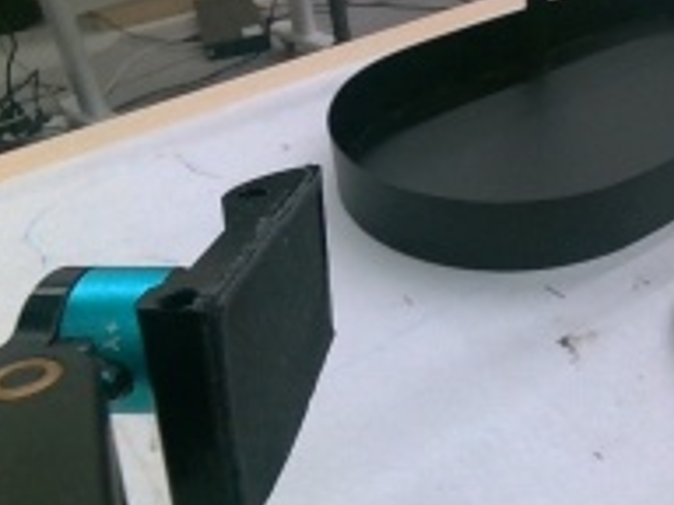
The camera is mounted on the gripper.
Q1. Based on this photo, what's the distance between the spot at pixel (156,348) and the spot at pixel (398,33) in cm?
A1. 46.2

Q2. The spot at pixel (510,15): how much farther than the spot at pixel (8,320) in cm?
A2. 8.5

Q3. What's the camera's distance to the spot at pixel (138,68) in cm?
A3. 223.4

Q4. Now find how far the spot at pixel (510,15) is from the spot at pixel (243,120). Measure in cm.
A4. 14.9

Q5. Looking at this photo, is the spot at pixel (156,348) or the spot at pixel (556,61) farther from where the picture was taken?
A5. spot at pixel (556,61)

